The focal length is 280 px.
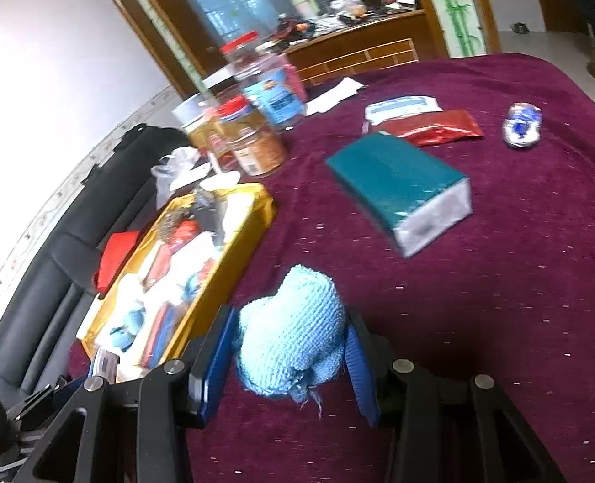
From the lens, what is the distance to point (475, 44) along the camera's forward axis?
0.856m

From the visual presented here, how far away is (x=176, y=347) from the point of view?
0.825 feet

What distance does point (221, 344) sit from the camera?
0.298 feet

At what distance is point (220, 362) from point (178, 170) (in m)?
1.187

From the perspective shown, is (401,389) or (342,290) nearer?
(401,389)

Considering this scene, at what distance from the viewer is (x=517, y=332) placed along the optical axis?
0.156 m

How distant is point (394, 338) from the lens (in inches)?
8.12

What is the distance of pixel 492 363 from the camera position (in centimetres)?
15.3

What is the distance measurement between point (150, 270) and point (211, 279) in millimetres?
191

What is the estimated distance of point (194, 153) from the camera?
1248 mm

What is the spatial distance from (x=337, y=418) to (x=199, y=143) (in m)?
0.528

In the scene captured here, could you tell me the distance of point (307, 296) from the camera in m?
0.095

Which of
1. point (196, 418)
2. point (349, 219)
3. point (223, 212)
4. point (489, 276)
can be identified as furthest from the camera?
point (223, 212)

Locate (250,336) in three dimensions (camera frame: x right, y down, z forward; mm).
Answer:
(-16, 34, 94)

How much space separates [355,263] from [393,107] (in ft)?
1.007

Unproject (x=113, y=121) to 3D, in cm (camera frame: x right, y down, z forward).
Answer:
(-113.3, -74.3, 134.1)

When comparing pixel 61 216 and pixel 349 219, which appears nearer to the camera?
pixel 349 219

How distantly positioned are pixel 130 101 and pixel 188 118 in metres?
1.378

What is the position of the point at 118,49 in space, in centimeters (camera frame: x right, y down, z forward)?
(-115.9, -126.1, 122.6)

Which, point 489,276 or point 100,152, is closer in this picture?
point 489,276

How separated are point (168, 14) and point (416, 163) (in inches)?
66.75

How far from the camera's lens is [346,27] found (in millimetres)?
922

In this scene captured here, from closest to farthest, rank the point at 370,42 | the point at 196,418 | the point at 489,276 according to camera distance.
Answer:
the point at 196,418 < the point at 489,276 < the point at 370,42
